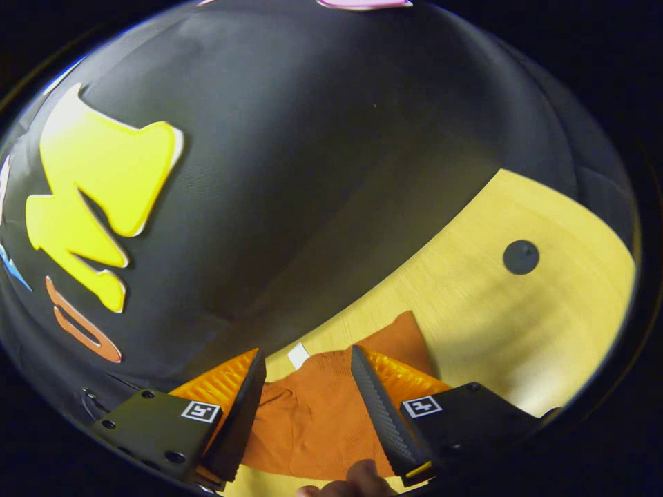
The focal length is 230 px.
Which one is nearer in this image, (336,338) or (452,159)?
(452,159)

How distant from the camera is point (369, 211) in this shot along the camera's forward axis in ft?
0.876

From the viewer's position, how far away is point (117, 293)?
205 mm

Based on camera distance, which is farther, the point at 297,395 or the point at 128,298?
the point at 297,395

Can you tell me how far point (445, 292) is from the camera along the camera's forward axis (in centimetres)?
29.1

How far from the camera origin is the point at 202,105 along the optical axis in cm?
12.7

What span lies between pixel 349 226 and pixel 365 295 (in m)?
0.189

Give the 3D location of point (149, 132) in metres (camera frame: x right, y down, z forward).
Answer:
(-0.156, -0.122, 0.119)

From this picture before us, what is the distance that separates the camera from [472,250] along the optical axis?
0.297 meters

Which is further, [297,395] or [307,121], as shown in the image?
[297,395]

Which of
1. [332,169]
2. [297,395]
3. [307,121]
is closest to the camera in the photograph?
[307,121]

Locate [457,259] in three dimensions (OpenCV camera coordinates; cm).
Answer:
(20.0, 1.7, 30.9)

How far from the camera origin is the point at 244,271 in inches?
10.23

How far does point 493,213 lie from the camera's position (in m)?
0.297

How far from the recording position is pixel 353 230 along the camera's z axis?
0.915 feet

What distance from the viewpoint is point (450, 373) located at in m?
0.205

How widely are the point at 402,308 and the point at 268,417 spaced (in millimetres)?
359

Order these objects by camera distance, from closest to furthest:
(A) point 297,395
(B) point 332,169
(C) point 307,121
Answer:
(C) point 307,121, (B) point 332,169, (A) point 297,395

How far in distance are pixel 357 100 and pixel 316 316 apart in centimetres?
38.6

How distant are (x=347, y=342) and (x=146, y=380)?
2.193 feet

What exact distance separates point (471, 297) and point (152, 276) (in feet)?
1.393

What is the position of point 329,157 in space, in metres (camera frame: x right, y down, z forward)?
(0.000, -0.103, 0.204)

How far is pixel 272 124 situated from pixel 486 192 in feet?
1.236
